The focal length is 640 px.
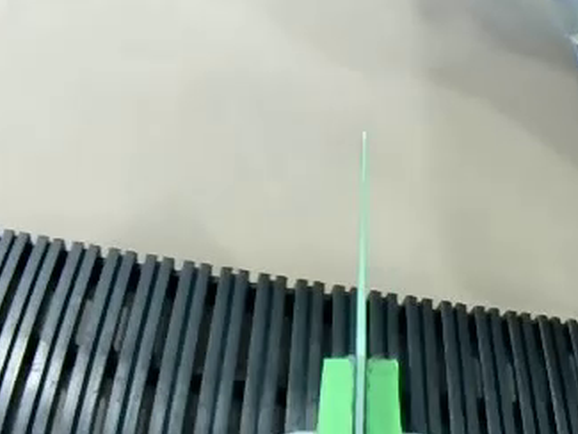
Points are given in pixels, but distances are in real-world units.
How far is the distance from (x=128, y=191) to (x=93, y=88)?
85 millimetres

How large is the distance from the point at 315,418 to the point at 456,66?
289 mm

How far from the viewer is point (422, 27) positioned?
454mm

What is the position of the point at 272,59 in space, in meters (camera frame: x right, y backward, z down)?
(-0.011, -0.395, -0.099)

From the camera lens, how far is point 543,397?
0.794 feet

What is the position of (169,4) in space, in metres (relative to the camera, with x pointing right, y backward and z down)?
(-0.084, -0.421, -0.147)

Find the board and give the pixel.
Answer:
[363, 249]

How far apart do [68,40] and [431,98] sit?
23.5 centimetres

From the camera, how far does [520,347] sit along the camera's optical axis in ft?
0.843

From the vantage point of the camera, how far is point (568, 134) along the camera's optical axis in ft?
1.305

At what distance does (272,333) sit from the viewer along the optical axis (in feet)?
0.806

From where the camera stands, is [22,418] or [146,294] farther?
[146,294]

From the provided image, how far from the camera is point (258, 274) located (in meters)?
0.286

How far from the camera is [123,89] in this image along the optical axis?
1.168 ft

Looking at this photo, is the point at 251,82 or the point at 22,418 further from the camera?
the point at 251,82

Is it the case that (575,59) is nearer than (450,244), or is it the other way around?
(450,244)

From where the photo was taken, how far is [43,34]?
382 millimetres

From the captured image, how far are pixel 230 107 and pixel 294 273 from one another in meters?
0.118
